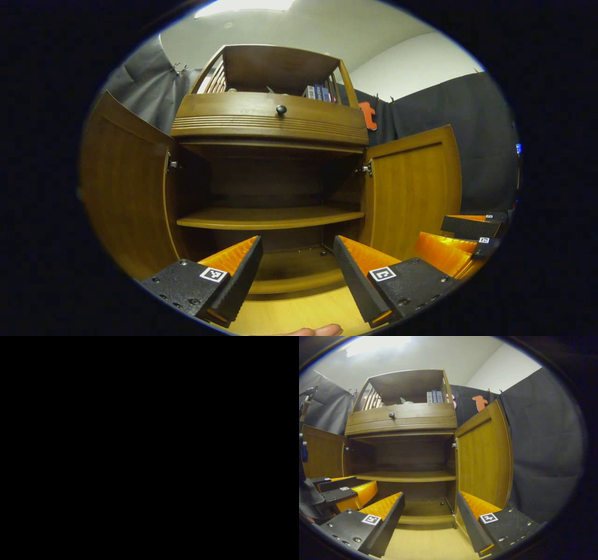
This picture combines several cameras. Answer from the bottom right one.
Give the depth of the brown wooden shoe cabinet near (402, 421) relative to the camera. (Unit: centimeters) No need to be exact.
42
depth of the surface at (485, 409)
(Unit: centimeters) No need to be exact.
24
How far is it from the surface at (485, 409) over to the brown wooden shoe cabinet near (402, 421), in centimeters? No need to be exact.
35
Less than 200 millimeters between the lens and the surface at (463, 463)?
nope
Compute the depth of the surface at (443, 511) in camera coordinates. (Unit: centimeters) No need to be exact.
58
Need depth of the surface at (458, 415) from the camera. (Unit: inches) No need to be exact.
37
